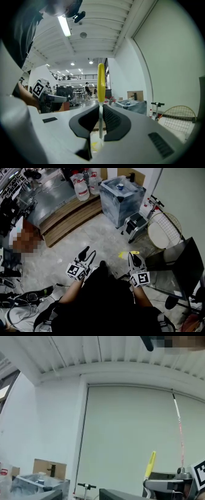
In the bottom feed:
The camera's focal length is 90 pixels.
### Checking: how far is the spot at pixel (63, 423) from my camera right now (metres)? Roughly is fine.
Roughly 1.41 metres.

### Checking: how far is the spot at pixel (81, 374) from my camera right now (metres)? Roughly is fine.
Roughly 1.86 metres.

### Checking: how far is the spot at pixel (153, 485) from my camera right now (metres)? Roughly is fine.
Roughly 0.18 metres.

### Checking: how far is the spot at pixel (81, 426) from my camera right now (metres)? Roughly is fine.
Roughly 1.46 metres.

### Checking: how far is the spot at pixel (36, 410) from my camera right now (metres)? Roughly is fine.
Roughly 1.58 metres.

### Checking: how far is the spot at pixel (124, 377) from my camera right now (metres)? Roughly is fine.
Roughly 1.86 metres.

